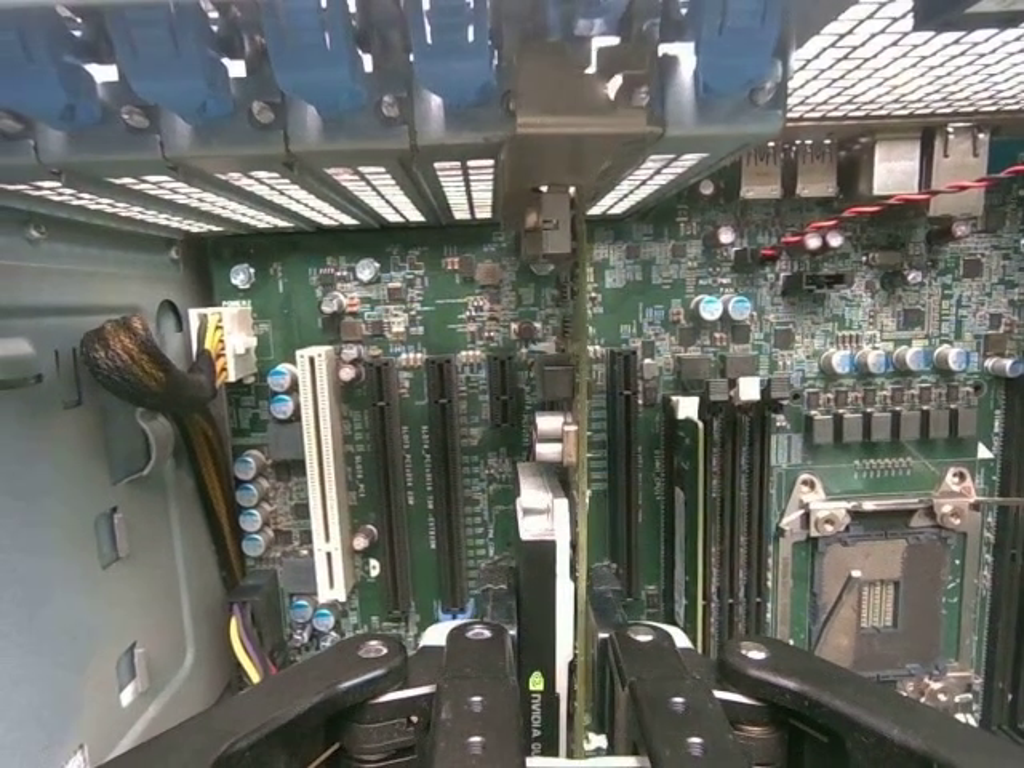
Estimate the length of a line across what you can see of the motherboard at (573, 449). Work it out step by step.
True span ≈ 27.6 cm
Edges: (234, 448), (999, 452)
Span in the image = √((999 − 234)² + (452 − 448)²) = 765 px
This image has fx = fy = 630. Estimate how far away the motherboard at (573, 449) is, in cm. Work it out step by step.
Distance = focal length × true span / span in the image = 630 × 27.6 / 765 = 22.7 cm
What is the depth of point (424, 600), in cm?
22.9
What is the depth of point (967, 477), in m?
0.228
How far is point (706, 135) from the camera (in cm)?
10.6
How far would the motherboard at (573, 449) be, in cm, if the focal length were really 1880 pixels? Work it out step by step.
Distance = focal length × true span / span in the image = 1880 × 27.6 / 765 = 67.8 cm
